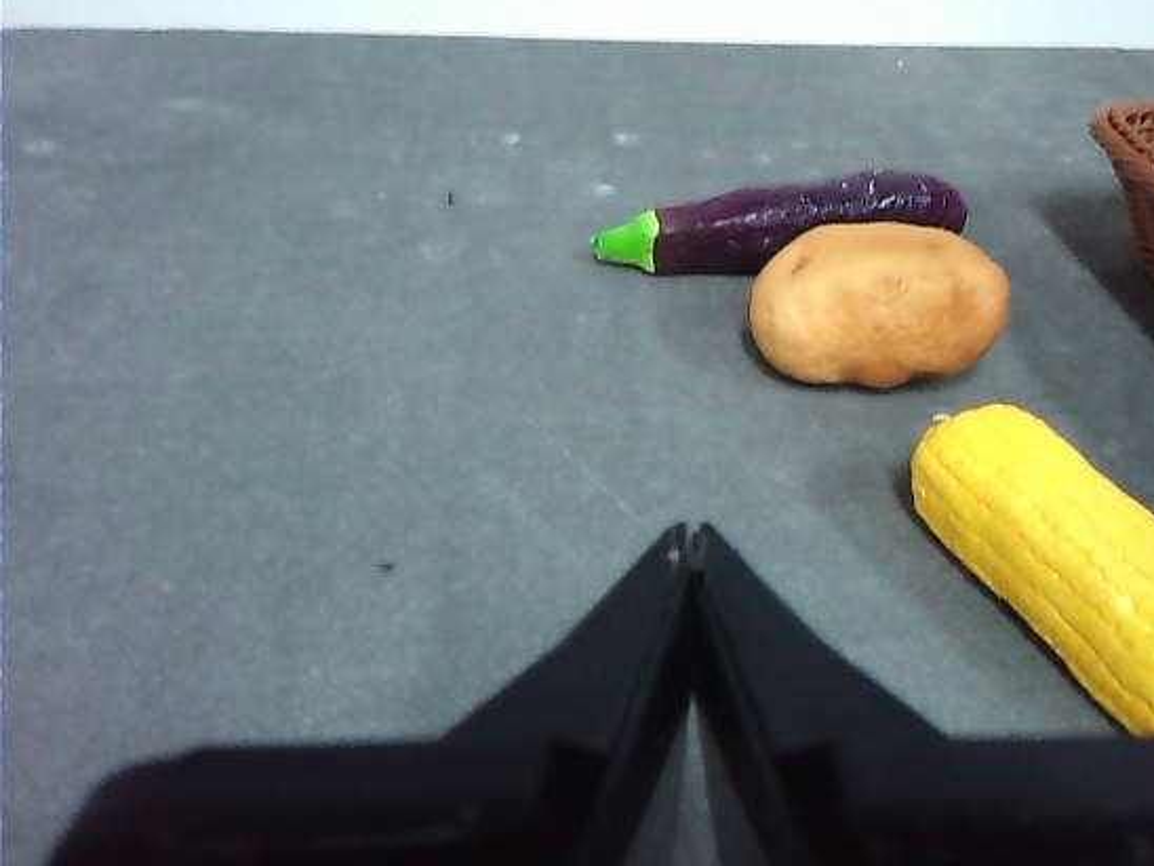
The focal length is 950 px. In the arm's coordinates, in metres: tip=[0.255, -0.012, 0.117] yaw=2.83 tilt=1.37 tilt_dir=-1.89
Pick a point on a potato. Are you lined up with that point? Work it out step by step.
Potato: at (877, 306)
Going straight down, the gripper lands: below the picture
Offset right in the picture: about 0.069 m
Offset up in the picture: about 0.194 m
Picture right, in the arm's axes = (cos(yaw), sin(yaw)) = (cos(2.83), sin(2.83)) = (-0.952, 0.307)
Picture up, in the arm's axes = (-sin(yaw), cos(yaw)) = (-0.307, -0.952)
Move = offset right * picture right + offset up * picture up = 0.069 * (-0.952, 0.307) + 0.194 * (-0.307, -0.952) = (-0.125, -0.164) m
Target = tip + move = (0.255, -0.012) + (-0.125, -0.164) = (0.130, -0.176) m
Distance to move = sqrt((-0.125)^2 + (-0.164)^2) = 0.206 m
Lined up (within 0.02 m)? 0.206 >= 0.02, so no
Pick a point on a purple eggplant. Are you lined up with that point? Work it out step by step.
Purple eggplant: at (731, 232)
Going straight down, the gripper lands: below the picture
Offset right in the picture: about 0.023 m
Offset up in the picture: about 0.284 m
Picture right, in the arm's axes = (cos(yaw), sin(yaw)) = (cos(2.83), sin(2.83)) = (-0.952, 0.307)
Picture up, in the arm's axes = (-sin(yaw), cos(yaw)) = (-0.307, -0.952)
Move = offset right * picture right + offset up * picture up = 0.023 * (-0.952, 0.307) + 0.284 * (-0.307, -0.952) = (-0.109, -0.263) m
Target = tip + move = (0.255, -0.012) + (-0.109, -0.263) = (0.146, -0.275) m
Distance to move = sqrt((-0.109)^2 + (-0.263)^2) = 0.285 m
Lined up (within 0.02 m)? 0.285 >= 0.02, so no
